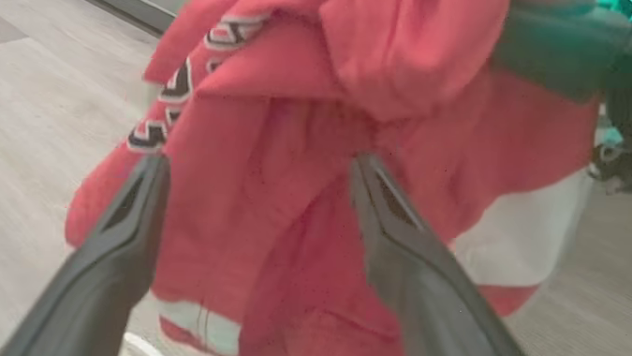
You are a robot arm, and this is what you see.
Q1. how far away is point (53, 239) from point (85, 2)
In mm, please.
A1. 1103 millimeters

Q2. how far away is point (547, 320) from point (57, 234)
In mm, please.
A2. 810 millimeters

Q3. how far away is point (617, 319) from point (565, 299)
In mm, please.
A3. 84 millimeters

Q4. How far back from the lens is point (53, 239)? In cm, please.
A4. 72.4 centimeters

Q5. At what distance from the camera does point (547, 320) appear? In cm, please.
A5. 80.3 centimeters

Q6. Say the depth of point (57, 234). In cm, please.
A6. 73.4 centimeters

